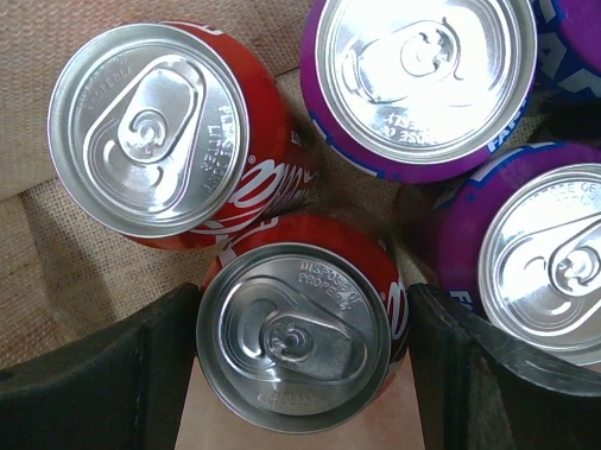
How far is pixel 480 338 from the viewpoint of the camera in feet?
0.304

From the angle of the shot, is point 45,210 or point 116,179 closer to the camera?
point 116,179

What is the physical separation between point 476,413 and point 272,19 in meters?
0.144

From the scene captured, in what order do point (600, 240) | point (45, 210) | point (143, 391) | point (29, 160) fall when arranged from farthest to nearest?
point (45, 210), point (29, 160), point (600, 240), point (143, 391)

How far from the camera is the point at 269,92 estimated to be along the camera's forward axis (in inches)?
4.99

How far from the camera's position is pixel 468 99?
0.114 meters

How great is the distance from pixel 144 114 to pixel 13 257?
0.409ft

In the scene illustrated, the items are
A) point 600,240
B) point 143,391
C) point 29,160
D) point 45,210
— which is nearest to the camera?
point 143,391

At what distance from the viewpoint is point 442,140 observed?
0.116 metres

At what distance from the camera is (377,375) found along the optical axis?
12.5 cm

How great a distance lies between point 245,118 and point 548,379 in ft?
0.286

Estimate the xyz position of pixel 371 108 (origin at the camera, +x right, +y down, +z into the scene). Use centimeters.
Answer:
(1.8, -2.9, 11.7)

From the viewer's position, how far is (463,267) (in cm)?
12.2

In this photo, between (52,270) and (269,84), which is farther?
(52,270)

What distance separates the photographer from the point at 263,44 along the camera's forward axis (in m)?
0.183

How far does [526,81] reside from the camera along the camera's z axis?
0.368 ft

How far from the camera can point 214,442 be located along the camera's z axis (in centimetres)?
26.2

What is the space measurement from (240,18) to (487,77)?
89 millimetres

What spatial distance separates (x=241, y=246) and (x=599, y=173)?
9.4 centimetres

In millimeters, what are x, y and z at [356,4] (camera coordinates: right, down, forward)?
(14, -53, 113)

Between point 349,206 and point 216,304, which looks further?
point 349,206

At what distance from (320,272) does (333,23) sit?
6.3 centimetres

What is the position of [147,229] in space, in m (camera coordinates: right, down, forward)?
(-0.039, 0.001, 0.124)
